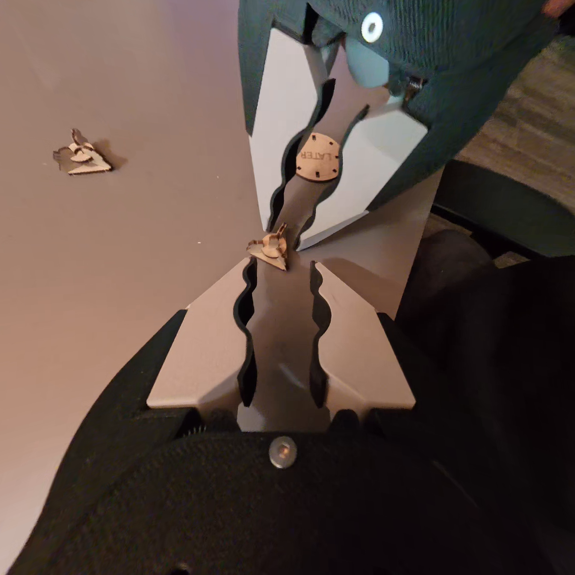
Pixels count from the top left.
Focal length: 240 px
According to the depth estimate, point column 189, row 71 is 223 millimetres from the camera.
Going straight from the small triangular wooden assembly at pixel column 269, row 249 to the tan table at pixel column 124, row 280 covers 95 millimetres.
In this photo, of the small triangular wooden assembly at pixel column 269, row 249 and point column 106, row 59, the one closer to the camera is the small triangular wooden assembly at pixel column 269, row 249.
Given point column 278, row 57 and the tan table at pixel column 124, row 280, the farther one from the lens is the tan table at pixel column 124, row 280.
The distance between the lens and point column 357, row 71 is 106 millimetres.
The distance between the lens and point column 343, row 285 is 110 millimetres.
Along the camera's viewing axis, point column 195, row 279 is 161 millimetres out.
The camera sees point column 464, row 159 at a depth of 1293 millimetres.
